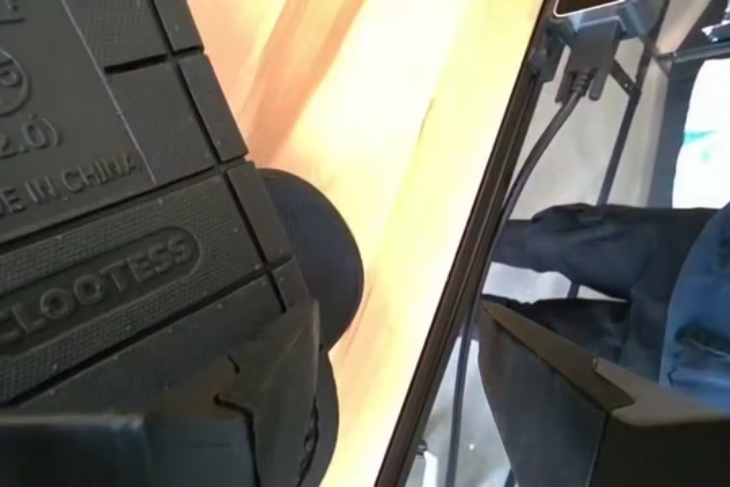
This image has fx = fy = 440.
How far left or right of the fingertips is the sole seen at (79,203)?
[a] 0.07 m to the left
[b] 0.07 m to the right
a
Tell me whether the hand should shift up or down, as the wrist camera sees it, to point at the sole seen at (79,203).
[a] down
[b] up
b
